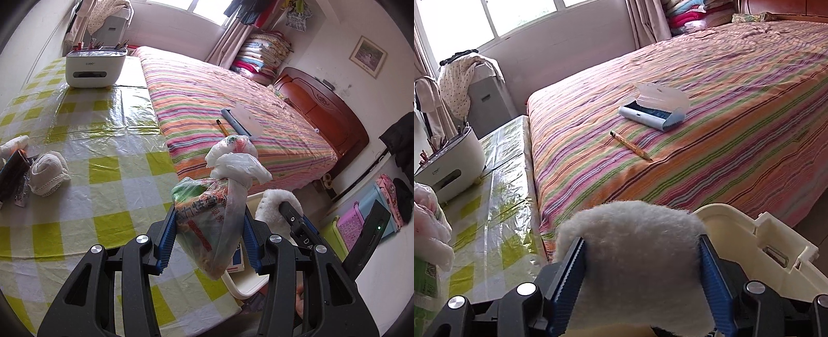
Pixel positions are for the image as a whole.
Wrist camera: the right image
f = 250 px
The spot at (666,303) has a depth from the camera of 10.6 cm.
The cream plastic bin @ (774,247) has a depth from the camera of 18.7 cm.
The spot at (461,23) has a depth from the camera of 193.8 cm.
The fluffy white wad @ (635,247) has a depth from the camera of 11.3 cm.
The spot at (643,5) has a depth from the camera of 238.0 cm.
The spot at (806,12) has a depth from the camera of 120.3 cm.
